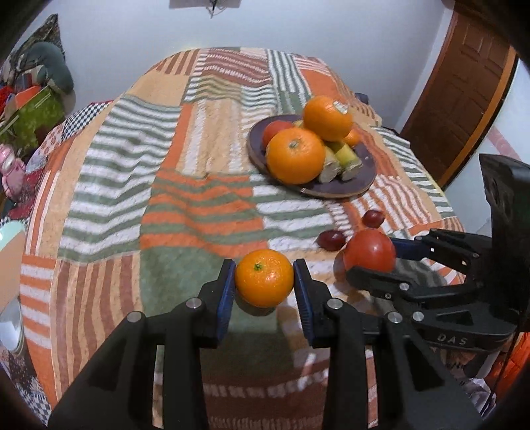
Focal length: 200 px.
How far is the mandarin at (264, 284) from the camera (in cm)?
11.3
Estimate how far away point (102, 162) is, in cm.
19.3
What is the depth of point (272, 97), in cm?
38.0
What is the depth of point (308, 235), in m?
0.19
